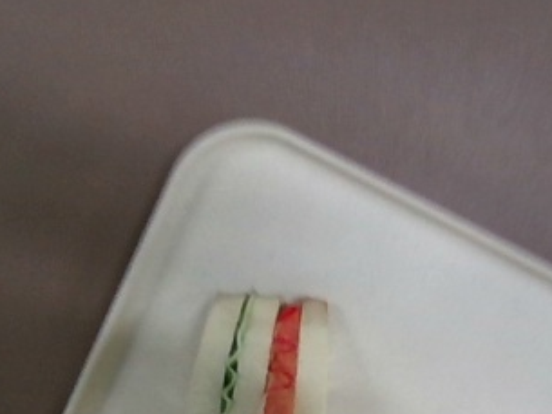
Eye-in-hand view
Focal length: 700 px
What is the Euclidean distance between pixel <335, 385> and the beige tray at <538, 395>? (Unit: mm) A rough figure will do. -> 87 millimetres.
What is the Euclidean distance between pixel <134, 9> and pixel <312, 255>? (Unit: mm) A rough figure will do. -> 113 millimetres.
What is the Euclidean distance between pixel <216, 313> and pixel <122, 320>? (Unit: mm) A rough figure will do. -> 38 millimetres.
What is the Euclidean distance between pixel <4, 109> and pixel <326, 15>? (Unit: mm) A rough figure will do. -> 127 millimetres.
